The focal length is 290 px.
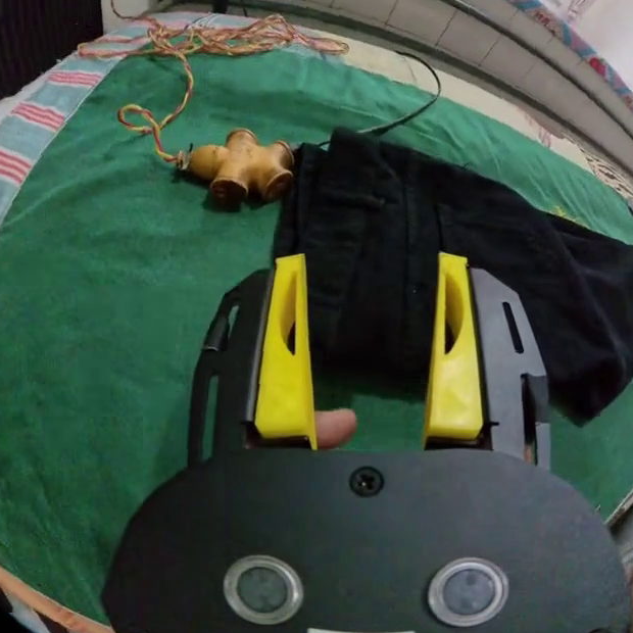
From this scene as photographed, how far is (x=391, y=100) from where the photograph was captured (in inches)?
12.32

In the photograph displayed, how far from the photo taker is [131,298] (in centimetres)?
19.6

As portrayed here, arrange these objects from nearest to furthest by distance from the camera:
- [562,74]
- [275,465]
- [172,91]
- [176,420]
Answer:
[275,465] < [176,420] < [172,91] < [562,74]

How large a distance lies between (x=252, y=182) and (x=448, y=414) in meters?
0.232

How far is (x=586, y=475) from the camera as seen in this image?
204 millimetres

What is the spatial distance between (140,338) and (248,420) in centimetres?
16.0

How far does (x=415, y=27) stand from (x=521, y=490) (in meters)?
1.155

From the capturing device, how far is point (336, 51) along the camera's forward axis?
1.192 ft

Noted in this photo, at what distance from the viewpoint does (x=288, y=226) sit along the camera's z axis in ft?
0.766

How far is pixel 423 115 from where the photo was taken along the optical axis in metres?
0.321

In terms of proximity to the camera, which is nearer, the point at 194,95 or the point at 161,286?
the point at 161,286

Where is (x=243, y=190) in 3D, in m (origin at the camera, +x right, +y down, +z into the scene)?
(-0.064, -0.101, 0.223)

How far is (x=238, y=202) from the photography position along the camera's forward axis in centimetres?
23.8

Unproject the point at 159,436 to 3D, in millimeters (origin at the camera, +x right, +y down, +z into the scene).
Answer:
(-106, 82, 175)

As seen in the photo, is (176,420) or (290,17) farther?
(290,17)

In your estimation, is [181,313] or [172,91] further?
[172,91]

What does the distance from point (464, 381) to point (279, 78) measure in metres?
0.400

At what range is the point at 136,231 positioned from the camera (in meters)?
0.209

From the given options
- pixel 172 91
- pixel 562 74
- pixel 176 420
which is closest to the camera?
pixel 176 420

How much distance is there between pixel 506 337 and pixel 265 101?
35.1cm

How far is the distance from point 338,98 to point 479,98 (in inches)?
15.84

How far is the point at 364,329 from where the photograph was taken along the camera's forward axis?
0.623 ft

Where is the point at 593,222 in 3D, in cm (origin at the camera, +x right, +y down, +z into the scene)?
(55.9, -17.0, 38.0)
